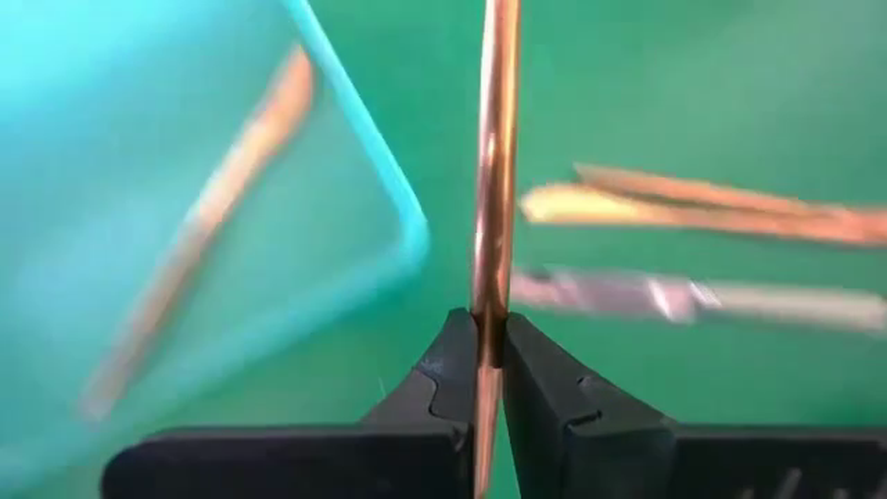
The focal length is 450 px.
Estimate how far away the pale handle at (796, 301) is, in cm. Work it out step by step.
Physical size: about 1.9 cm
Edge pixels: (794, 321), (799, 288)
Apparent size = sqrt((799 - 794)^2 + (321 - 288)^2) = 33 px
Distance = focal length * physical size / apparent size = 450 * 1.9 / 33 = 25.9 cm
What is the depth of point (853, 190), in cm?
25.1
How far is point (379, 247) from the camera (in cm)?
24.1
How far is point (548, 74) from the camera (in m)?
0.244
